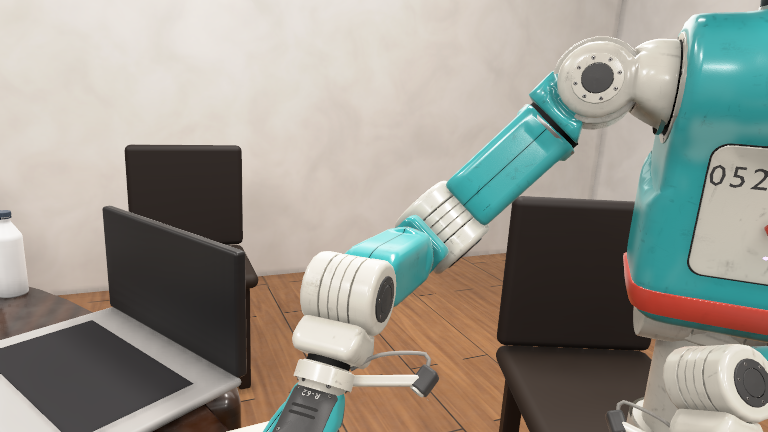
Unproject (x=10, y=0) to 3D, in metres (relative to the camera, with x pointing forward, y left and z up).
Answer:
(2.473, 1.833, 1.058)

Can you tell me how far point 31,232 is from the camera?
8.998 ft

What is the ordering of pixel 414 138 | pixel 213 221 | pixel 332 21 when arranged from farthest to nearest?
pixel 414 138, pixel 332 21, pixel 213 221

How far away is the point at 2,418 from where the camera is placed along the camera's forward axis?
66.1 cm

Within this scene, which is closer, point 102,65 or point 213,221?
point 213,221

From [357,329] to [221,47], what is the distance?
2898mm

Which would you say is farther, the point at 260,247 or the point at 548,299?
the point at 260,247

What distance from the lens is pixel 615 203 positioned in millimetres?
1387

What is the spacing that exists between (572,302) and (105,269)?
2.629 m

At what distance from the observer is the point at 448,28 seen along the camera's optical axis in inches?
135.54

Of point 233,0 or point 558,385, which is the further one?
point 233,0

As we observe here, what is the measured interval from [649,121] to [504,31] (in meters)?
3.400

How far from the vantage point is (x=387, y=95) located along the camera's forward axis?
3.381m

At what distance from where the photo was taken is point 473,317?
2.876 metres

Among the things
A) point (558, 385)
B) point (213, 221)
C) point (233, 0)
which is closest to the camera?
point (558, 385)

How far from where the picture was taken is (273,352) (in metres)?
2.378

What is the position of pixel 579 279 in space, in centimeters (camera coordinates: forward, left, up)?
(142.8, -55.4, -18.0)

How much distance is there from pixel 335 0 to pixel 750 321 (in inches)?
119.97

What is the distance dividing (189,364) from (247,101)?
245.8 centimetres

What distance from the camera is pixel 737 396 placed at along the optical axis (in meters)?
0.378

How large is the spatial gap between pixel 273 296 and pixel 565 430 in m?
2.173

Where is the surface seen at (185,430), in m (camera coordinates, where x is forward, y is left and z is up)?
(0.680, 0.268, -0.289)

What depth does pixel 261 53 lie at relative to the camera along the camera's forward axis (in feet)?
9.834
